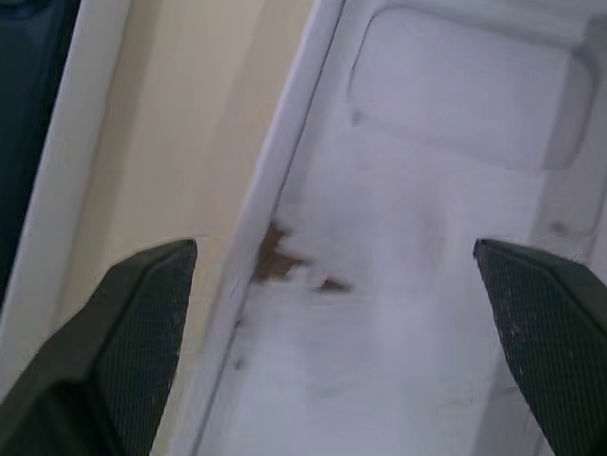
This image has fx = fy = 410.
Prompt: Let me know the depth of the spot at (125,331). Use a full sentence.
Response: The camera is separated from the spot at (125,331) by 6.4 cm.

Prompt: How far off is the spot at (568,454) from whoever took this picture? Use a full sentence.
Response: From where the picture was taken, the spot at (568,454) is about 6.7 cm away.

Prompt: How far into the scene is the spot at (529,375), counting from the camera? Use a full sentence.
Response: The camera's distance to the spot at (529,375) comes out to 7.8 cm.

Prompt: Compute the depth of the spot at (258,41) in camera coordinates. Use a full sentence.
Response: From where the picture was taken, the spot at (258,41) is about 13.5 cm away.

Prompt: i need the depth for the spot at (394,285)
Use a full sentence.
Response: The distance from the camera to the spot at (394,285) is 12.5 cm.

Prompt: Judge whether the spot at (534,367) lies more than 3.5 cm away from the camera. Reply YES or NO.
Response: YES

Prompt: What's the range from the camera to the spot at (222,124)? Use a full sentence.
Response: Seen from the camera, the spot at (222,124) lies at a depth of 13.3 cm.

